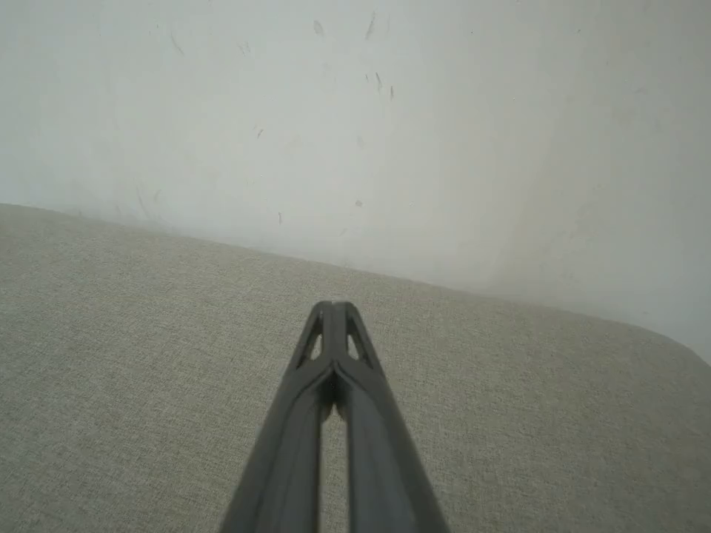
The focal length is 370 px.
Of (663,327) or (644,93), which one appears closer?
(644,93)

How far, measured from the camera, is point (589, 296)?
0.537m

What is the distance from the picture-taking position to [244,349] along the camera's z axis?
305 millimetres

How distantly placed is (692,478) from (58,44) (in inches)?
34.71

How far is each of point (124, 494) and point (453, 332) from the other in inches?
11.52

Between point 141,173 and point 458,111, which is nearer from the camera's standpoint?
point 458,111

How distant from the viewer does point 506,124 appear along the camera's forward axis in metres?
0.444

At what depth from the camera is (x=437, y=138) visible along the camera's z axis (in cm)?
46.8

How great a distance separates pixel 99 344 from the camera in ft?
0.945

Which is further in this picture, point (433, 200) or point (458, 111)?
point (433, 200)

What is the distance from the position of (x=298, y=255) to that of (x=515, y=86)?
38.5cm

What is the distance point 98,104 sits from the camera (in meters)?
0.544

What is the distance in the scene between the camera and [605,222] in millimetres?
478

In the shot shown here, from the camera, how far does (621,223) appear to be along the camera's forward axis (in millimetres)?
474

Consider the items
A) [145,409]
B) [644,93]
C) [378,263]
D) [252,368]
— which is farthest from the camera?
[378,263]

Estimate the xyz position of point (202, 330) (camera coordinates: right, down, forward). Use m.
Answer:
(-0.136, 0.057, 0.317)

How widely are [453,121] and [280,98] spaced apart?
22.8 centimetres

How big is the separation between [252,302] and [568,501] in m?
0.297

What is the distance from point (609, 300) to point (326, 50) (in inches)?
20.10

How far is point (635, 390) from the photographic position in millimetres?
339

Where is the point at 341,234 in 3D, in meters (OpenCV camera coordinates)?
(-0.024, -0.050, 0.574)

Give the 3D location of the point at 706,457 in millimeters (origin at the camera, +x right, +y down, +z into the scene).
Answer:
(274, 150, 286)

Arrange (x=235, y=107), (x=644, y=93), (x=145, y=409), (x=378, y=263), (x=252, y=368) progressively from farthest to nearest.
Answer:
(x=378, y=263) > (x=235, y=107) > (x=644, y=93) > (x=252, y=368) > (x=145, y=409)
